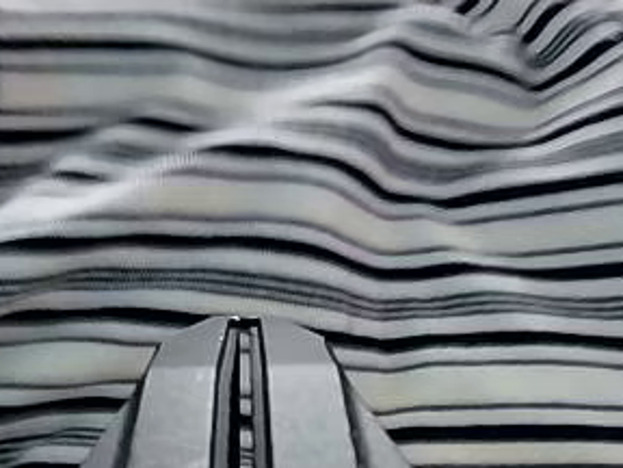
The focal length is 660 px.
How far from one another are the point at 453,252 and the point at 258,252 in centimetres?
5.1

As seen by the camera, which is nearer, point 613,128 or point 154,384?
point 154,384

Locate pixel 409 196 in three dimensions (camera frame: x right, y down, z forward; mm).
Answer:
(26, -10, 178)

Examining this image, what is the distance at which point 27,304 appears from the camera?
0.147 m

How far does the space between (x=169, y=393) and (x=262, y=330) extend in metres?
0.018

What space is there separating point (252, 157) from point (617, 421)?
105 millimetres

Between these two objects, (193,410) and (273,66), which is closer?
(193,410)

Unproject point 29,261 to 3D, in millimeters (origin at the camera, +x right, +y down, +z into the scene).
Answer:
(-66, 6, 149)

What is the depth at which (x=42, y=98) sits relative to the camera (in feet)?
0.569

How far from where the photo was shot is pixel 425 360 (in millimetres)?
154

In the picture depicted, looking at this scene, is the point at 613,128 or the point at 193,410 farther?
the point at 613,128

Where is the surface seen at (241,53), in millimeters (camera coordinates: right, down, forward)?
(-20, -50, 189)

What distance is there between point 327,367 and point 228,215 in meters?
0.087

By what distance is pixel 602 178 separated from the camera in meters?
0.184

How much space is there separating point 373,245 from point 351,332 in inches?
0.94

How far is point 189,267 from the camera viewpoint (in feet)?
0.513

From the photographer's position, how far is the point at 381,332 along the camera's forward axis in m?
0.157

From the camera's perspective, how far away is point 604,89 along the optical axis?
0.649ft

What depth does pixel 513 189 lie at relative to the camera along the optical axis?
7.25 inches

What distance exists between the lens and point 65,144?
6.75 inches

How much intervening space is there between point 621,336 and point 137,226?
11.9cm
